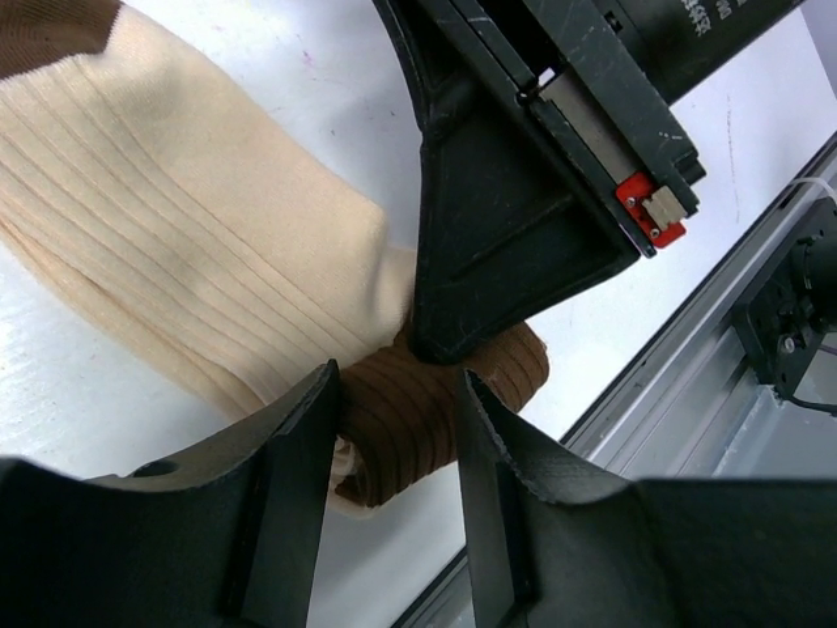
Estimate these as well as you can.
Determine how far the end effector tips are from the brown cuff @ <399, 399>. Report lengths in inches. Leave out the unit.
0.3
